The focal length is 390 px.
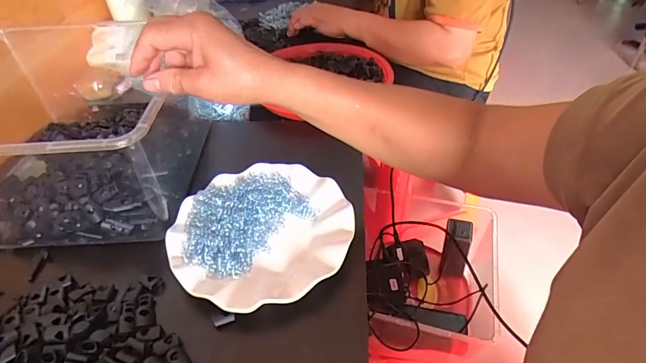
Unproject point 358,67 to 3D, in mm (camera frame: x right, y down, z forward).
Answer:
(61, -196, 664)

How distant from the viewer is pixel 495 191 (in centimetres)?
36.6

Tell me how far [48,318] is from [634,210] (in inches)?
17.36

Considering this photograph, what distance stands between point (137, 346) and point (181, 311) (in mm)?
50

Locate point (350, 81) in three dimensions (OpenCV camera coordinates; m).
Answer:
(0.025, -0.093, 0.361)

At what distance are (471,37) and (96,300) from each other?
0.748 metres

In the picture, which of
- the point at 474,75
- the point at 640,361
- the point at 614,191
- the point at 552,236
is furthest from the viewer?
the point at 474,75

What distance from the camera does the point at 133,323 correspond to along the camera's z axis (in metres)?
0.337

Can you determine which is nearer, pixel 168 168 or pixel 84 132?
pixel 168 168

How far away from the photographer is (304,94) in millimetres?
335

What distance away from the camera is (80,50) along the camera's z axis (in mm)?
703

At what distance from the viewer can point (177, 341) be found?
327 millimetres

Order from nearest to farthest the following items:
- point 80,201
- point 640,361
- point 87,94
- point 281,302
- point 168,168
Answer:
point 640,361, point 281,302, point 80,201, point 168,168, point 87,94

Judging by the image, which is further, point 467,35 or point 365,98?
point 467,35

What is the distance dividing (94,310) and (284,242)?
181mm

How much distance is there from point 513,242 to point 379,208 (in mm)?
632

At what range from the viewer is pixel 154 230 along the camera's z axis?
404mm

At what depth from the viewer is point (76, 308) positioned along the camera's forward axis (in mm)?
341

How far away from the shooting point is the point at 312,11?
786 millimetres

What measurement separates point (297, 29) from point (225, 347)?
636mm

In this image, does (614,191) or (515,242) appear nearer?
(614,191)

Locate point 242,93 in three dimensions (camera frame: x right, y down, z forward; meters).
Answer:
(-0.066, -0.073, 0.321)

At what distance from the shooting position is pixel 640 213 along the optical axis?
0.709ft
